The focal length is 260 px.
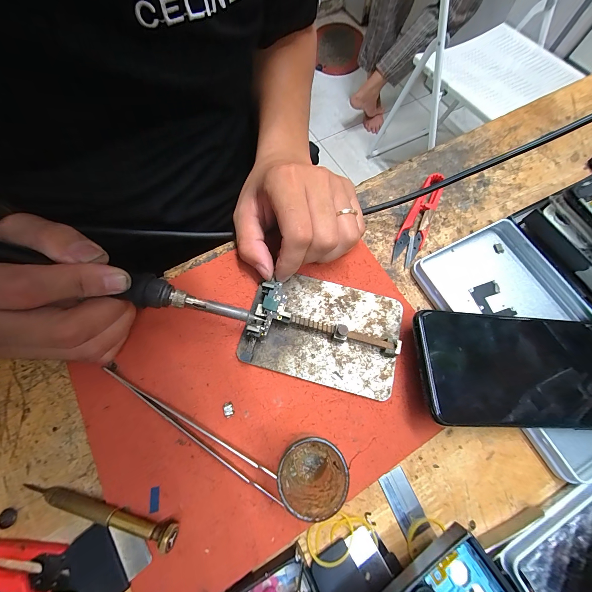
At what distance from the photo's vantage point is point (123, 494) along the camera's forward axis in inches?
6.65

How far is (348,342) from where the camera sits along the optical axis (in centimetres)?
20.2

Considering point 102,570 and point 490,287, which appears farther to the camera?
point 490,287

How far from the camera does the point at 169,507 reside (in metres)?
0.17

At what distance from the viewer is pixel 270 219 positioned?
0.22 m

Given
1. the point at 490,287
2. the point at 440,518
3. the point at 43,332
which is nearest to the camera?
the point at 43,332

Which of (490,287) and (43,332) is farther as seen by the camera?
(490,287)

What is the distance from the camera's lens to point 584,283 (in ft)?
0.67

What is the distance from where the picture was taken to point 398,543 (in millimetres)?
165

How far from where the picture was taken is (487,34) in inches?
31.22

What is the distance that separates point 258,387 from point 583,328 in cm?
26.1

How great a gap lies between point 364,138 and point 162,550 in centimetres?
139.7

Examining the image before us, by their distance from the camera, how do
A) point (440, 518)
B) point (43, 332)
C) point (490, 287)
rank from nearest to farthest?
1. point (43, 332)
2. point (440, 518)
3. point (490, 287)

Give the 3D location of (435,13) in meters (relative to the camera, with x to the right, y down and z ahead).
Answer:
(0.445, -0.900, 0.829)

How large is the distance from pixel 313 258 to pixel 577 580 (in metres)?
0.24

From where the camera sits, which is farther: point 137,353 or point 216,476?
point 137,353

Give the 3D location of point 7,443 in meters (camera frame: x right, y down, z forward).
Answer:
(-0.201, 0.103, 0.182)

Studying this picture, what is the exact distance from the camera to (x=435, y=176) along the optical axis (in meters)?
0.25

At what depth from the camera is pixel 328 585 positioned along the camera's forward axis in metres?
0.15

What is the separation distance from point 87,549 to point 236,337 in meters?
0.15

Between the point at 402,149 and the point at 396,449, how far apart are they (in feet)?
4.44

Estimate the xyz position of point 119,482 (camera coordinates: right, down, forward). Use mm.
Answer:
(-116, 123, 171)

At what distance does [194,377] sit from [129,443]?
57 millimetres
